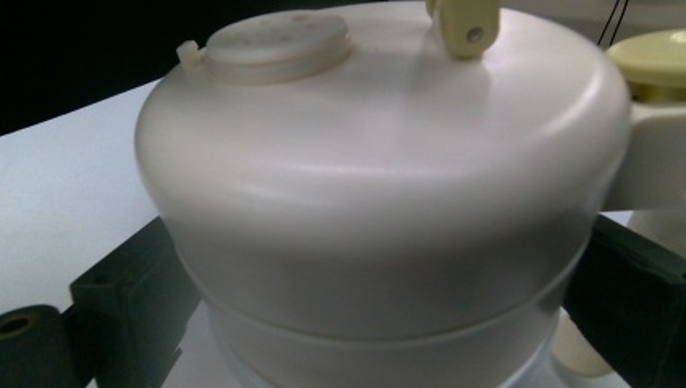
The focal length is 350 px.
Point (26, 149) is further than point (112, 173) by how much (cm)? 4.4
Point (120, 180) is further than point (99, 367) by how much (cm)? 18.2
Would you say point (96, 298) lies more than 3cm from where the camera is? Write 1 for yes and 0 for no. 1
how far between point (474, 301) and point (99, 367)
I need it in cm. 6.5
Now find how far point (112, 173) is from point (26, 149). I need it in cm. 11.3
Estimate the true distance between point (120, 180) and point (96, 298). I need it in cm. 22.0
